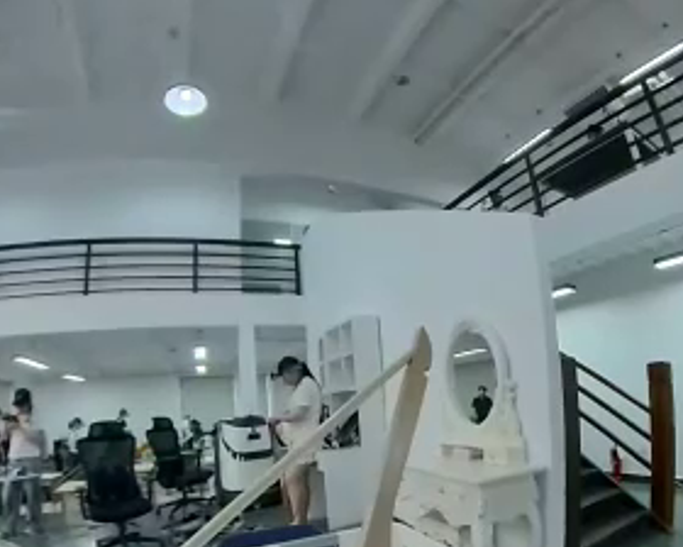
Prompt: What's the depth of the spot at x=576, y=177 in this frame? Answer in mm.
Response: Approximately 3525 millimeters.

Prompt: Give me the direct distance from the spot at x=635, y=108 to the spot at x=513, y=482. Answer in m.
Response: About 3.584 meters.

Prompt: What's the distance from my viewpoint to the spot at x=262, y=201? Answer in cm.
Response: About 634.2 centimeters.

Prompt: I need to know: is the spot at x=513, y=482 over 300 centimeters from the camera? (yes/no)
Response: No

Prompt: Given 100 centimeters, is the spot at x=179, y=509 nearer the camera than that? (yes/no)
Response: No

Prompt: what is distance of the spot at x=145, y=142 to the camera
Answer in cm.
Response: The depth is 539.7 centimeters.

